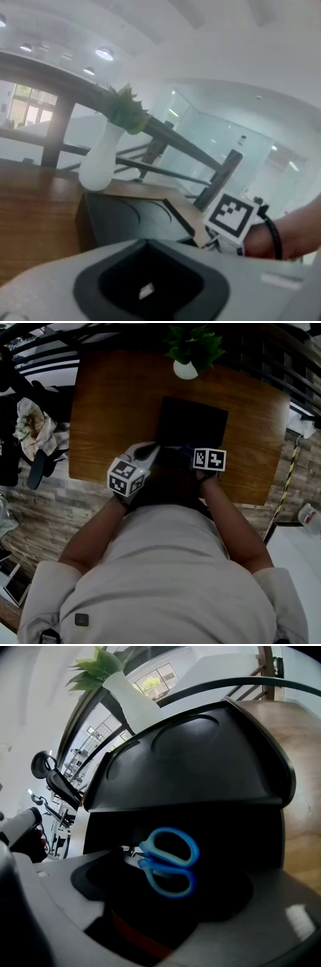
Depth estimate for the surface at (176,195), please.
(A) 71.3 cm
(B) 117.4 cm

(A)

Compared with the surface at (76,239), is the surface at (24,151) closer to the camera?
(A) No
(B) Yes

(A)

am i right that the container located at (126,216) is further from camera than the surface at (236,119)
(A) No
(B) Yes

(A)

